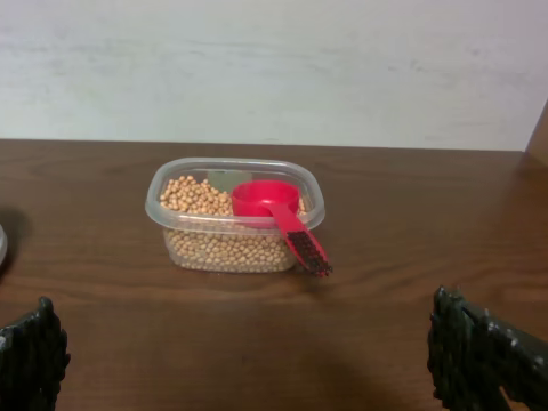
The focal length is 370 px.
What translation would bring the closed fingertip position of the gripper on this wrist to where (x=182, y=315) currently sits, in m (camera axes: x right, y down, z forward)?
(-0.067, 0.057, 0.206)

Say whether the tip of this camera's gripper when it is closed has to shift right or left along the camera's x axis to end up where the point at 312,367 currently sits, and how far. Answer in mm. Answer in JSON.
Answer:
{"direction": "right", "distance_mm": 37}

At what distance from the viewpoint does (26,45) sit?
1.590 ft

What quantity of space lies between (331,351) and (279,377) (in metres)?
0.05

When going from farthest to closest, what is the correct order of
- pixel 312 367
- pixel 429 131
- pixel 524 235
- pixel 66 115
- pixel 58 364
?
1. pixel 429 131
2. pixel 66 115
3. pixel 524 235
4. pixel 312 367
5. pixel 58 364

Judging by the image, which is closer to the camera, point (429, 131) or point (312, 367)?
point (312, 367)

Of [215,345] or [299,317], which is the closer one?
[215,345]

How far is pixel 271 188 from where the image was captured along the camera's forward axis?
36.9 centimetres

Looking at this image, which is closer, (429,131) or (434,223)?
(434,223)

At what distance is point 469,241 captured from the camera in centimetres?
43.5

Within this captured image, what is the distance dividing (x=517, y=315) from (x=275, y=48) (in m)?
0.43

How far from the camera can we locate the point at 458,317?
0.279 ft

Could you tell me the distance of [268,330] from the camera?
29.8 centimetres

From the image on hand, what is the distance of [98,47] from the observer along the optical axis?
501 millimetres

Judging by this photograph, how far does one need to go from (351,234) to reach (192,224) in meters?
0.20

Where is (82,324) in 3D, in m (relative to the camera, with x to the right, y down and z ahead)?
(-0.152, 0.095, 0.281)

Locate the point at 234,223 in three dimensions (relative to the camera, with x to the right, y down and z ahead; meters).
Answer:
(-0.032, 0.014, 0.298)

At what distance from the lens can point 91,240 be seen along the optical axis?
14.50 inches

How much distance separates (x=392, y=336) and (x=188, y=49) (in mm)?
450

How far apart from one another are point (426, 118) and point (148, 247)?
499mm

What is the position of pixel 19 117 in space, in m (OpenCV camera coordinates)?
(-0.393, -0.137, 0.534)

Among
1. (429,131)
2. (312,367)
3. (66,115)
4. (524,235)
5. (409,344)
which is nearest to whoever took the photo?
(312,367)

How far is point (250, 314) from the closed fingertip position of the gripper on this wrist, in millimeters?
223

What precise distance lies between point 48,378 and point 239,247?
23.6 centimetres

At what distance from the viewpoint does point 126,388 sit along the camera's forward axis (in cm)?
24.2

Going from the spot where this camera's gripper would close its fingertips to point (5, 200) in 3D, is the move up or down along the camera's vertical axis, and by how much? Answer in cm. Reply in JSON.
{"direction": "up", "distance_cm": 4.0}

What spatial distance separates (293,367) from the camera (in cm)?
27.3
